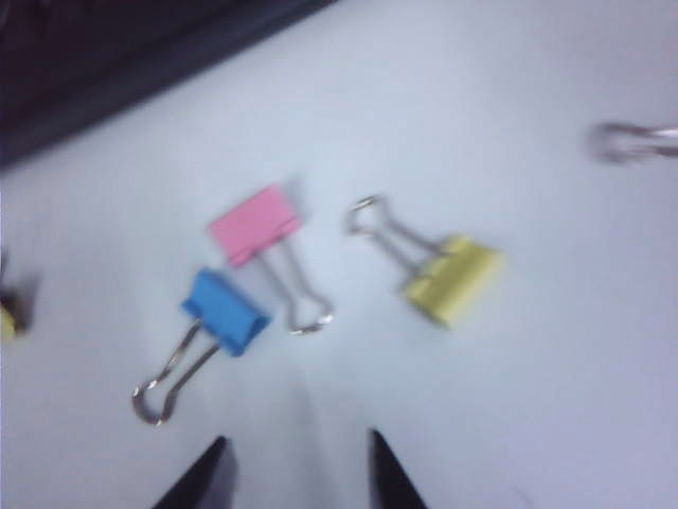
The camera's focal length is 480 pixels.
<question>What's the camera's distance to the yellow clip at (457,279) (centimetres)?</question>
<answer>Measured from the camera, the yellow clip at (457,279) is 14.2 cm away.</answer>
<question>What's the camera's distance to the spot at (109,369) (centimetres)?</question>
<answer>Measured from the camera, the spot at (109,369) is 15.8 cm away.</answer>
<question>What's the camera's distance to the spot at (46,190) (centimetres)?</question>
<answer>Measured from the camera, the spot at (46,190) is 18.3 cm away.</answer>
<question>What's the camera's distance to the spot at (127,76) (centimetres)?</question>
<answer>Measured from the camera, the spot at (127,76) is 17.5 cm away.</answer>
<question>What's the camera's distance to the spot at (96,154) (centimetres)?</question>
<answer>Measured from the camera, the spot at (96,154) is 18.4 cm away.</answer>
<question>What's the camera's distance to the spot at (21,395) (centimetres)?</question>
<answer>Measured from the camera, the spot at (21,395) is 16.1 cm away.</answer>
